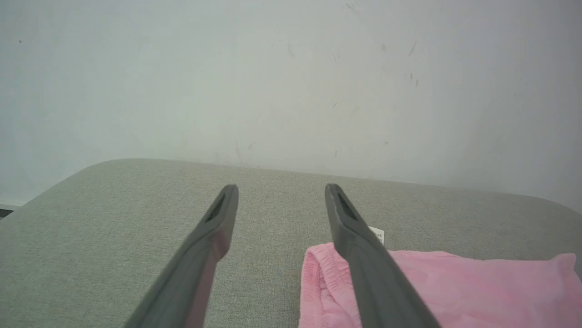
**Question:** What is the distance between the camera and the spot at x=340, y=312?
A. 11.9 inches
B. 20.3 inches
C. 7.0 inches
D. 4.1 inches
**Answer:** C

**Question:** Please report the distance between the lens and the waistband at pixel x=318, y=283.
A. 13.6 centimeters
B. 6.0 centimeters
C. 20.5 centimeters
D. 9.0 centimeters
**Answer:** C

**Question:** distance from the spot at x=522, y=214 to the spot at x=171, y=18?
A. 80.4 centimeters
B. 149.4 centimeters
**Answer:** A

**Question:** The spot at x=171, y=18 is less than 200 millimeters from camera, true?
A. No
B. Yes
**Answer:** A

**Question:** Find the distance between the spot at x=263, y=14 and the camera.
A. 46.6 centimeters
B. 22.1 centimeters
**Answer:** A

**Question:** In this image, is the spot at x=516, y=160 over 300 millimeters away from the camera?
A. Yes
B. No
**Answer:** A

